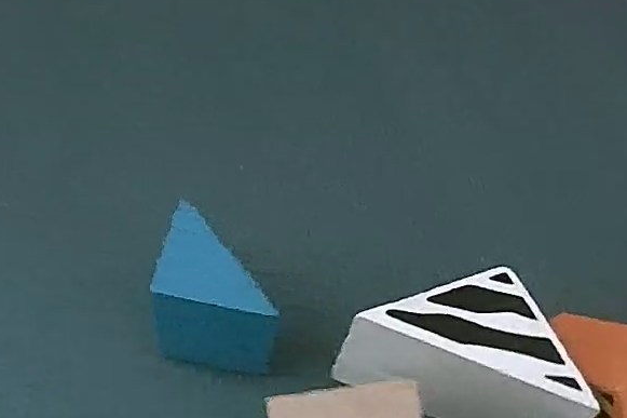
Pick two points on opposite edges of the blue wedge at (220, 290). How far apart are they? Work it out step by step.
Actual size ≈ 2.5 cm
Edge pixels: (153, 275), (273, 303)
Size in pixels = sqrt((273 - 153)^2 + (303 - 275)^2) = 123 px
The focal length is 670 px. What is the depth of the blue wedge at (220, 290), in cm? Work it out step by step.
Depth = focal length * actual size / size in pixels = 670 * 2.5 / 123 = 13.6 cm
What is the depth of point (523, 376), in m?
0.13
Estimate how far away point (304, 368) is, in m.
0.16
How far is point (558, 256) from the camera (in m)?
0.19
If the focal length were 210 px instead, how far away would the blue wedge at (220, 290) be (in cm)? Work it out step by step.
Depth = focal length * actual size / size in pixels = 210 * 2.5 / 123 = 4.3 cm
